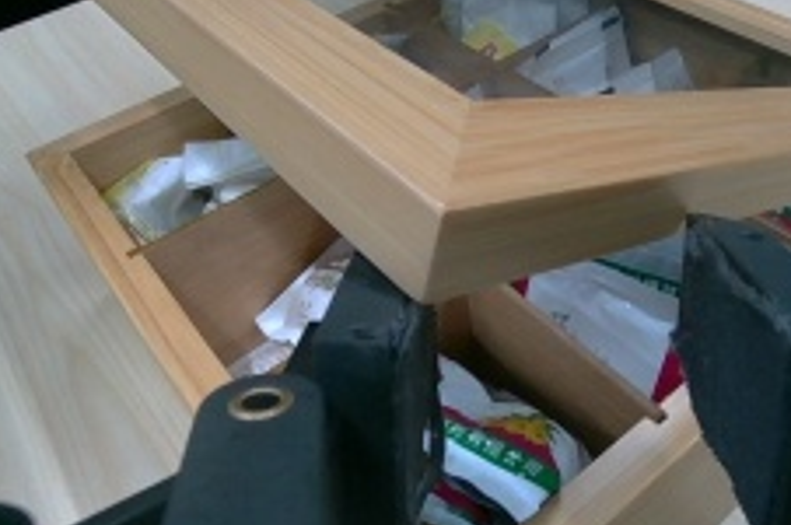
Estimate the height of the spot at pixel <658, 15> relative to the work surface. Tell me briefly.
It's 80 millimetres up.
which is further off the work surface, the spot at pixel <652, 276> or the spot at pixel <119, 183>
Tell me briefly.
The spot at pixel <652, 276> is higher.
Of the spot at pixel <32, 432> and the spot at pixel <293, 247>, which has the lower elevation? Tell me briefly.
It's the spot at pixel <32, 432>.
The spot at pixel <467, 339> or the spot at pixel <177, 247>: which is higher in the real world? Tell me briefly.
It's the spot at pixel <177, 247>.
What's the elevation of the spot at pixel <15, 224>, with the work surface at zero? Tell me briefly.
It's 0 millimetres up.
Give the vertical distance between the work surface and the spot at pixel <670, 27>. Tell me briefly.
It's 80 millimetres up.
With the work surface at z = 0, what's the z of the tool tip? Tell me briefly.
The tips are 144 millimetres up.
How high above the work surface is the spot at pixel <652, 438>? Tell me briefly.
It's 76 millimetres up.
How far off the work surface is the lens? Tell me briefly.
It's 226 millimetres up.
